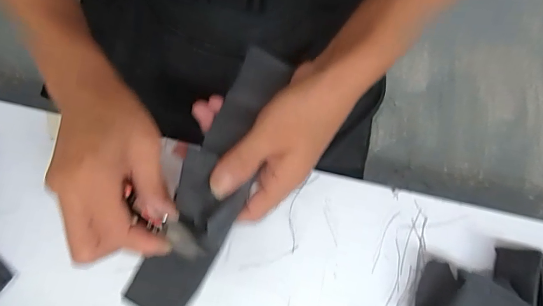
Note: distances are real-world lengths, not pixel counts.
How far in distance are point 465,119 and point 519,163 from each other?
0.694 feet

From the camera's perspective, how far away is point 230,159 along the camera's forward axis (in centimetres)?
24.8

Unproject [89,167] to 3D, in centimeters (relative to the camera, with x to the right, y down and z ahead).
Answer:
(-10.0, 0.8, 20.6)

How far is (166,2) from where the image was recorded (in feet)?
1.114

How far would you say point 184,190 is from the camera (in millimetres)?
243

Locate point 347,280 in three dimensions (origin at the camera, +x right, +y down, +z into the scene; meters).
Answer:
(0.065, 0.109, 0.340)

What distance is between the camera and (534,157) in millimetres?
1280

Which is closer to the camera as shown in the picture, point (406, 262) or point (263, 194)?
point (263, 194)

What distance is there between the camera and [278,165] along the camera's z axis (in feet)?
0.818

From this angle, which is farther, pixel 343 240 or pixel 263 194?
pixel 343 240

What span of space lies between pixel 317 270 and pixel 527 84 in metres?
1.320

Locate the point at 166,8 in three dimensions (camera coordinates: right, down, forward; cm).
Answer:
(-9.6, -13.1, 34.2)

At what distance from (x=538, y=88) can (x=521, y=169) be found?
0.297m

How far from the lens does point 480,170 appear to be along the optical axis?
121.9 cm

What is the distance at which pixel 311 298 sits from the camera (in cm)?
33.6

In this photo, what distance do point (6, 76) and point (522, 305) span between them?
1.377m

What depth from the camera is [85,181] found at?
0.206 meters

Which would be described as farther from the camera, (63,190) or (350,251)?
(350,251)

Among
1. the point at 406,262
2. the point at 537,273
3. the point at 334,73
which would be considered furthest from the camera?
the point at 406,262

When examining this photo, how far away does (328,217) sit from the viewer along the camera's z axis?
1.157 feet

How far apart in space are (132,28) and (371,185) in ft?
0.900

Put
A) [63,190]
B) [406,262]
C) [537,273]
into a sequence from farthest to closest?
[406,262] → [537,273] → [63,190]

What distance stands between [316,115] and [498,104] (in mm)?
1268
